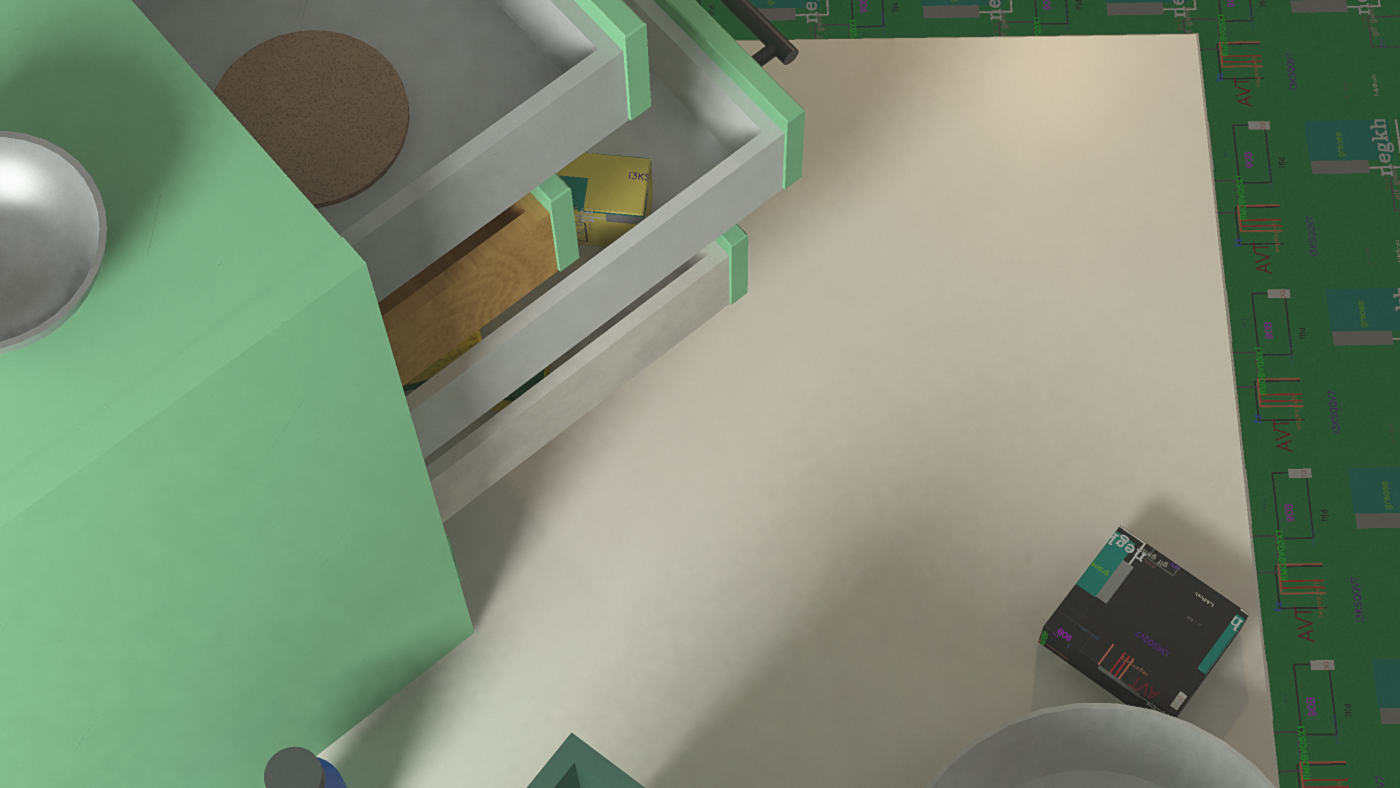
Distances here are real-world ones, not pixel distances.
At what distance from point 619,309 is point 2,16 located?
14.62 inches

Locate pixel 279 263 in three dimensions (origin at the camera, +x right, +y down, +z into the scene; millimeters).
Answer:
(-172, -54, 1022)

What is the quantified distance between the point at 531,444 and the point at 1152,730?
1.245ft

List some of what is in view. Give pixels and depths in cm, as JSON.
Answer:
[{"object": "coaster", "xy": [320, 110], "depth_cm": 114.8}]

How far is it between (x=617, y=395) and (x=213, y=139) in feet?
1.647

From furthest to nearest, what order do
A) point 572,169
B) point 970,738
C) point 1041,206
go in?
point 1041,206 > point 970,738 > point 572,169

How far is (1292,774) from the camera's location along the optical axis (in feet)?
7.382

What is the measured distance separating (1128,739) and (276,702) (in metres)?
0.470

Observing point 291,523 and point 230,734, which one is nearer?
point 291,523

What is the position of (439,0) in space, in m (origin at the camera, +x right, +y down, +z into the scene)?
(-0.123, -0.186, 1.177)

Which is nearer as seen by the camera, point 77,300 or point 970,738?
point 77,300

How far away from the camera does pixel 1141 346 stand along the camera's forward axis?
1521mm

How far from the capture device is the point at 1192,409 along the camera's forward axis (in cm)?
150.3

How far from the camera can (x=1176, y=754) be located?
1.389 meters

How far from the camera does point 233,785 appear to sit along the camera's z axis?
1.365 metres

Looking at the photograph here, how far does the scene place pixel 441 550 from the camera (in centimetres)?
131.8

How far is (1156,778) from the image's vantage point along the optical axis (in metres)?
1.403

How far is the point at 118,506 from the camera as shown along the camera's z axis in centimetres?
103.0
